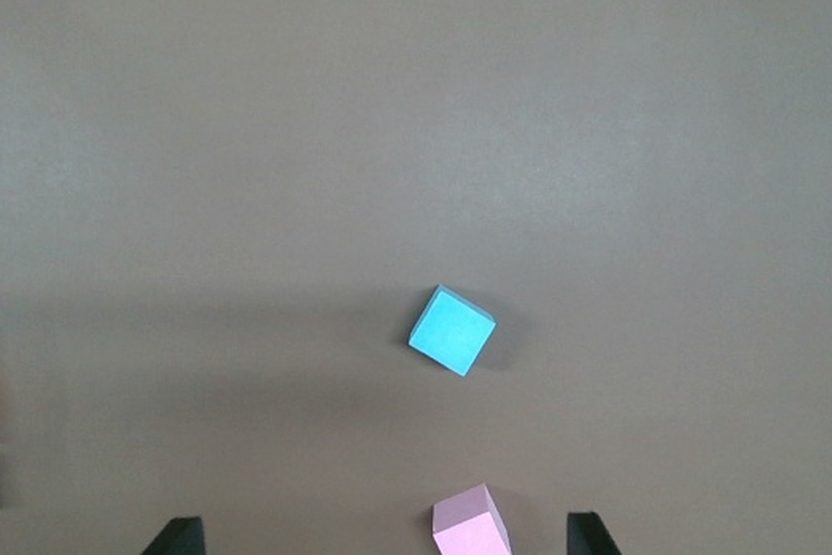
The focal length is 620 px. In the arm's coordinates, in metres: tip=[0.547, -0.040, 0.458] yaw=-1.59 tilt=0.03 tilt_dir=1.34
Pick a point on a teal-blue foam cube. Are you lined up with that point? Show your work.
Teal-blue foam cube: at (450, 331)
Where the gripper would land: (426, 315)
Offset right in the picture ≈ 0.023 m
Offset up in the picture ≈ -0.016 m
Picture right, in the arm's axes = (cos(yaw), sin(yaw)) = (cos(-1.59), sin(-1.59)) = (-0.019, -1.000)
Picture up, in the arm's axes = (-sin(yaw), cos(yaw)) = (1.000, -0.019)
Move = offset right × picture right + offset up × picture up = 0.023 × (-0.019, -1.000) + (-0.016) × (1.000, -0.019) = (-0.016, -0.023) m
Goal = tip + move = (0.547, -0.040) + (-0.016, -0.023) = (0.531, -0.063) m
Length of the move = √((-0.016)² + (-0.023)²) = 0.028 m
Lined up (within 0.02 m)? 0.028 ≥ 0.02, so no
